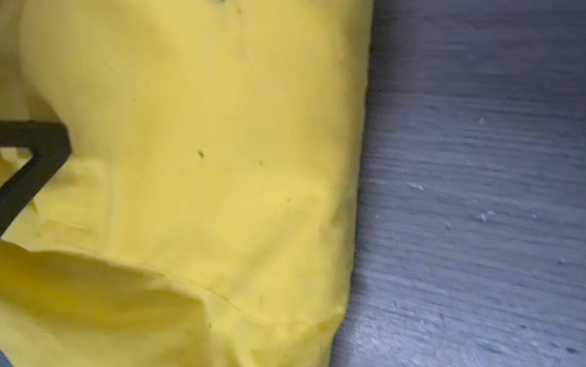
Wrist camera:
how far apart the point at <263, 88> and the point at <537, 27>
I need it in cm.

9.4

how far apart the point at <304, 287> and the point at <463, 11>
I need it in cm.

11.0

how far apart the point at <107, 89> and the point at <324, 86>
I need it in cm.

9.7

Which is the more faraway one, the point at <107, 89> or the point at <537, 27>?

point at <107, 89>

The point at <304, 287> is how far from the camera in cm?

17.5

